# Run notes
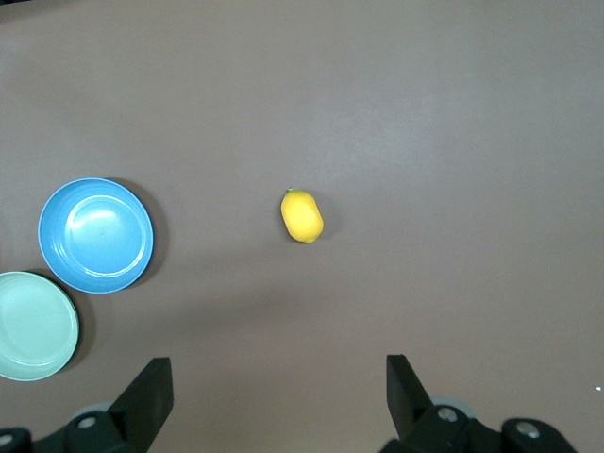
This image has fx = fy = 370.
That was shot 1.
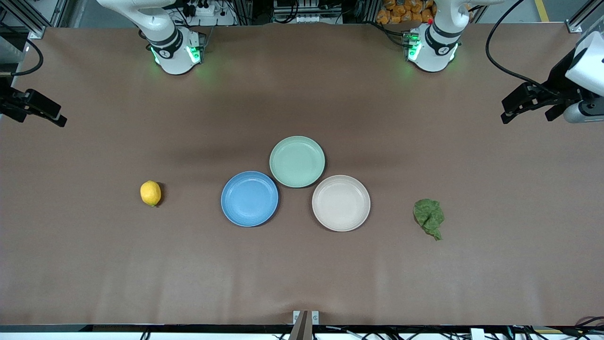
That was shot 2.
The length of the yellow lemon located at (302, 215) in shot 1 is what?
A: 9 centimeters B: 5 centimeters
A
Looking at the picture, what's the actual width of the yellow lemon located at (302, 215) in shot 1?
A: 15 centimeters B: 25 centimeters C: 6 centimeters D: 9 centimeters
C
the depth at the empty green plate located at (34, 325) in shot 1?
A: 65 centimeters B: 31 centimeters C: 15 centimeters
A
